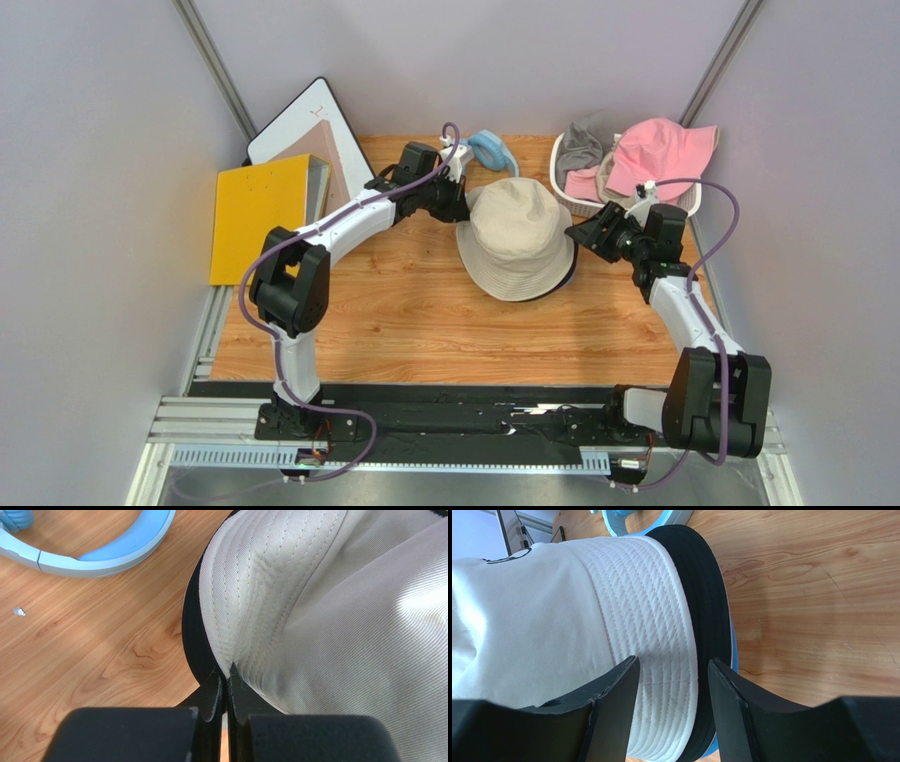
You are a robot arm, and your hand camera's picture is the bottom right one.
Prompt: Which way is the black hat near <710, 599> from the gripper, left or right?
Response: The side of the gripper that the black hat near <710, 599> is on is the right.

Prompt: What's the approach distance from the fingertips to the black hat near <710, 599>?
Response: The forward distance from the fingertips along the gripper's axis to the black hat near <710, 599> is 1.6 in.

